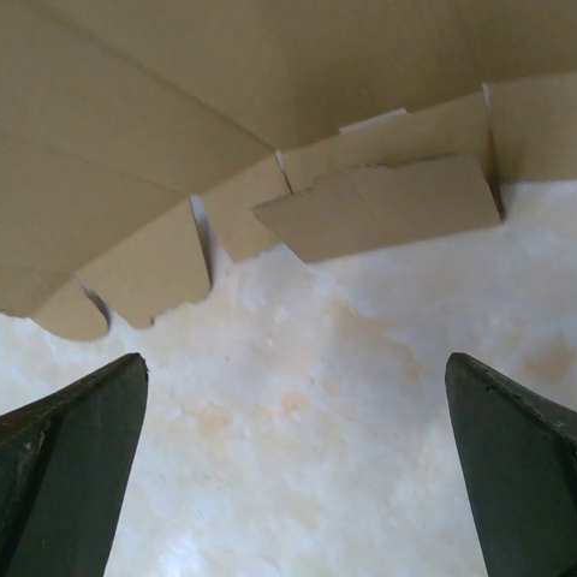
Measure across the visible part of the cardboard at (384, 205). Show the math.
True size ≈ 8.6 cm
Opposite edges: (269, 229), (486, 184)
Apparent size = √((486 - 269)² + (229 - 184)²) = 222 px
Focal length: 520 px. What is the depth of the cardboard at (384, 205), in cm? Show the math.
Distance from the camera = focal length · true size / apparent size = 520 · 8.6 / 222 = 20.1 cm
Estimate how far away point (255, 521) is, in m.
0.249
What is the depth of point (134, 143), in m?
0.190
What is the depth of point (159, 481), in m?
0.277
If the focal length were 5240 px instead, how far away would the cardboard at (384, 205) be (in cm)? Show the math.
Distance from the camera = focal length · true size / apparent size = 5240 · 8.6 / 222 = 203.0 cm
